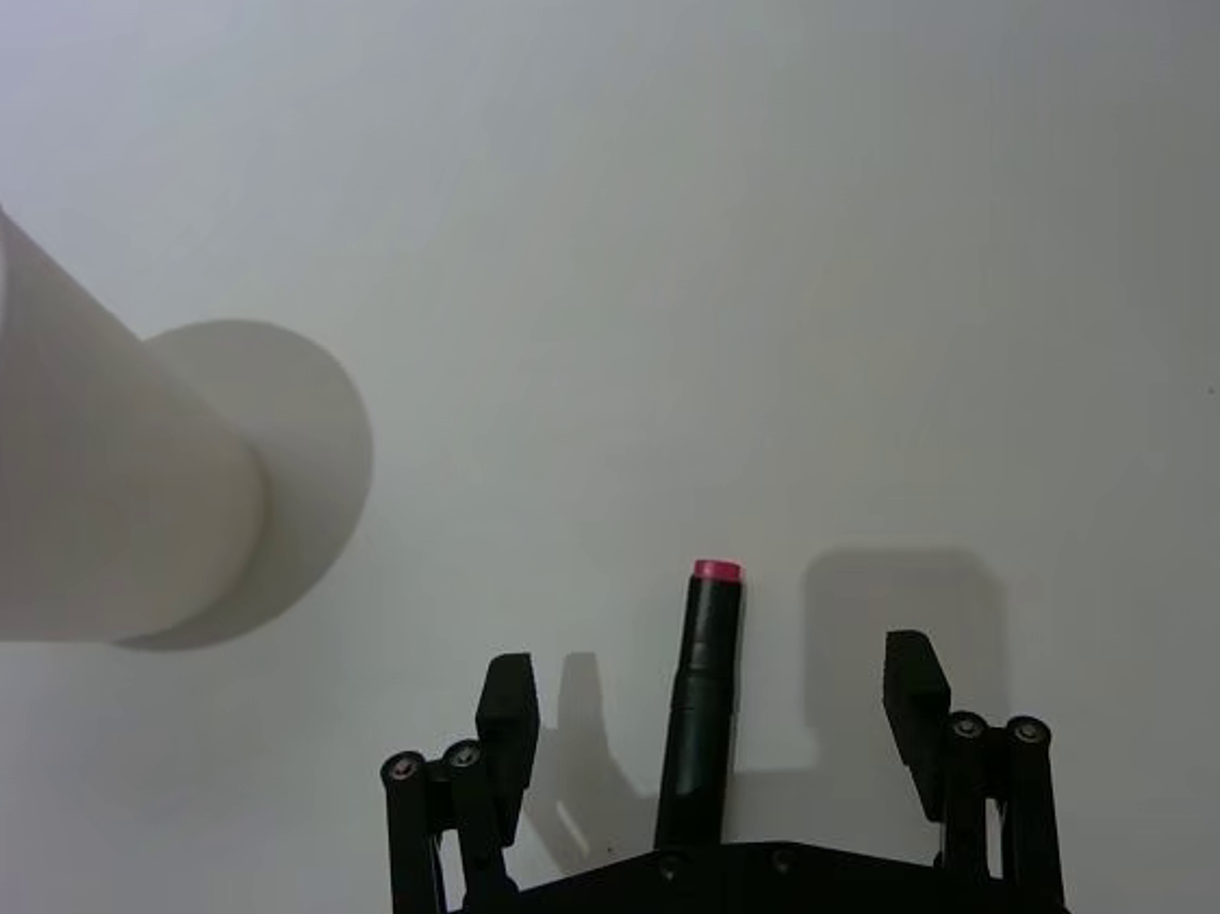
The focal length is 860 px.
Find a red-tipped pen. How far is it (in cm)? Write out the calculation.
Location: (704, 648)
Edges: (672, 702), (737, 710)
Span in pixels = √((737 - 672)² + (710 - 702)²) = 65 px
Physical span ≈ 1.7 cm
Depth = focal length × physical span / span in pixels = 860 × 1.7 / 65 = 22.5 cm
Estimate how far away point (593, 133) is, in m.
0.29
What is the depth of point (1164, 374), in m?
0.27
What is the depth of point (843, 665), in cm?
23.7
